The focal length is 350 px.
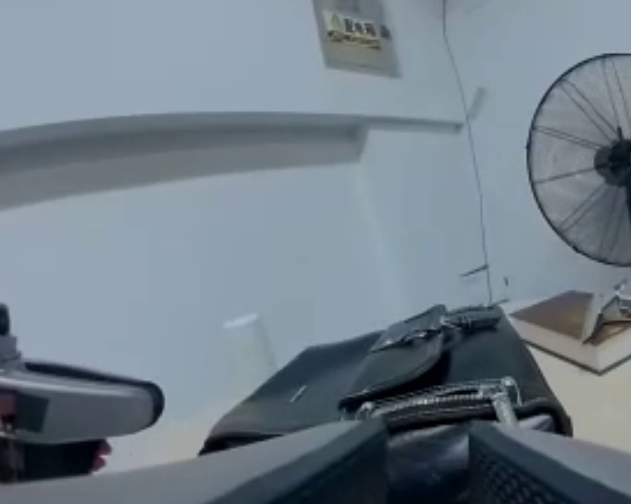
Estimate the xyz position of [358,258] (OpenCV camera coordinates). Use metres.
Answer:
(0.172, 0.028, 1.430)

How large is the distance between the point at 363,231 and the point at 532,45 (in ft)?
4.11

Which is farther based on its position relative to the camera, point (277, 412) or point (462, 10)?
point (462, 10)

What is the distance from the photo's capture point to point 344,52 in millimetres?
1378

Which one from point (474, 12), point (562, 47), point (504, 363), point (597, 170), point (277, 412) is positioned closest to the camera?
point (504, 363)

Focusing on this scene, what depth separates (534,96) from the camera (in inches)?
53.79

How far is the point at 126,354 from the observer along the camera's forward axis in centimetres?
98.9

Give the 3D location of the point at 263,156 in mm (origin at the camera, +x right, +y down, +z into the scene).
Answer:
(-195, -339, 1283)

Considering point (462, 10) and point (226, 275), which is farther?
point (462, 10)

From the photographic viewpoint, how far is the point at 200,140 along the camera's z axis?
117.3 centimetres

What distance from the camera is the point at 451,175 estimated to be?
1648 millimetres

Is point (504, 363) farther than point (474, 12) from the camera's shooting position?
No

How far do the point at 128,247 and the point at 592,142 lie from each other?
157.9 centimetres

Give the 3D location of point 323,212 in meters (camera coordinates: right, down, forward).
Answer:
(0.029, -0.153, 1.380)

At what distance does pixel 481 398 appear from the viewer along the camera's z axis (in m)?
0.19

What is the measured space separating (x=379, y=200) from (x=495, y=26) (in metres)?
1.17

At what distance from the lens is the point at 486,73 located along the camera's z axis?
156.8 cm

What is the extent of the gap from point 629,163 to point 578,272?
597mm

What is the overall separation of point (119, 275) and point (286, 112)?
0.73 m

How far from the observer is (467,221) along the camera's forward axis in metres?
1.66

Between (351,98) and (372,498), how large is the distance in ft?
4.73

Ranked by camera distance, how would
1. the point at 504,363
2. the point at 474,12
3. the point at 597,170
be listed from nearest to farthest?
the point at 504,363
the point at 597,170
the point at 474,12

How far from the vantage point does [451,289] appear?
1567 mm
